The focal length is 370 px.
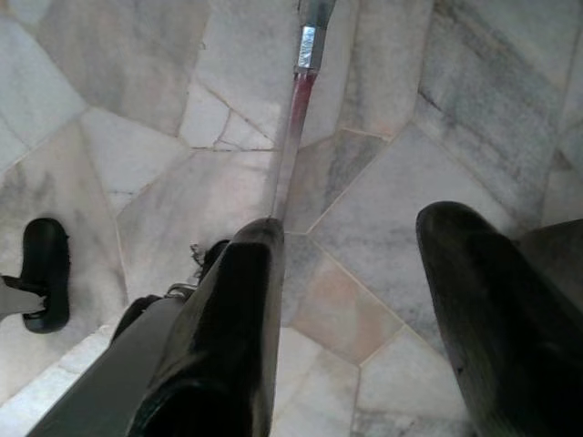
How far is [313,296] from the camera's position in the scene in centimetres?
65.6

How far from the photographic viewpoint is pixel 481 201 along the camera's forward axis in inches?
26.47

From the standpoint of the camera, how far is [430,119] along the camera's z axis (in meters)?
0.66

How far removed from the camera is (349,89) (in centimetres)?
64.4

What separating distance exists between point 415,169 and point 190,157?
1.301 feet

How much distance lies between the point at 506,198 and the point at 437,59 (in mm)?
284

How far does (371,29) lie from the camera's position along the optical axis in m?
0.64

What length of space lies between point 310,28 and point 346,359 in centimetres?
56.0

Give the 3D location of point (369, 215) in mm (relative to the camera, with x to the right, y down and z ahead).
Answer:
(135, 2, 656)

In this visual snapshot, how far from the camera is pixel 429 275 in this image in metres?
0.09

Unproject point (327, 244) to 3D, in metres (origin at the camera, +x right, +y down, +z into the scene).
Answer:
(0.060, 0.054, 0.653)

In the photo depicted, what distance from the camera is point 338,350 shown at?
66.5 centimetres

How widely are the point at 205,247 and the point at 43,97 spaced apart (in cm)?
36.8

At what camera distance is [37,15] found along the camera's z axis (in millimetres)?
606

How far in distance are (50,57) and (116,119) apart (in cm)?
14.6

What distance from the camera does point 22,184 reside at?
61.5cm

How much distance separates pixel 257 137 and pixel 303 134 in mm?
81

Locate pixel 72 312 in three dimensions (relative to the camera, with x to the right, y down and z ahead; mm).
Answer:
(-380, 170, 627)
